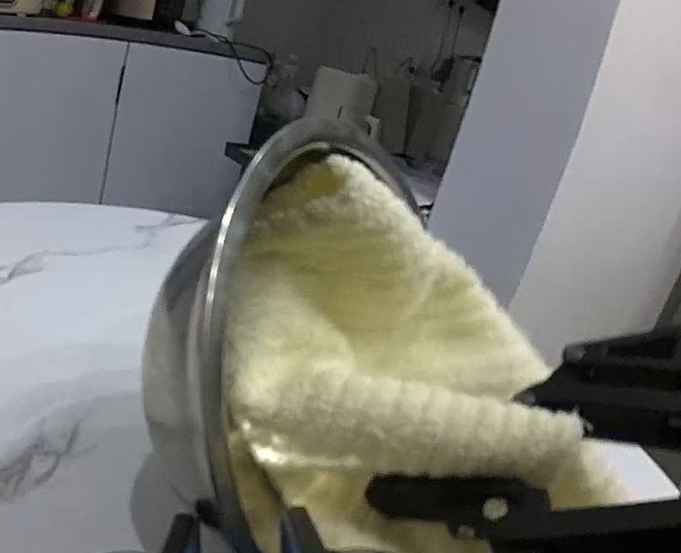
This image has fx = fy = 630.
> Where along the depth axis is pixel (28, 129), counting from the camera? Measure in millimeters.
1659 millimeters.
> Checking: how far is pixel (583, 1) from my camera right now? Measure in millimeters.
1011 millimeters.
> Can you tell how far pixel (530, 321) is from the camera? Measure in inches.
48.6 inches.
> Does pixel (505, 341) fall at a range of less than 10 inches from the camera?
Yep.
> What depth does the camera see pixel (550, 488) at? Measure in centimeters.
17.5 centimeters.
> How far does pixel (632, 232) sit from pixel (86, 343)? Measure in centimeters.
135.0 centimeters.
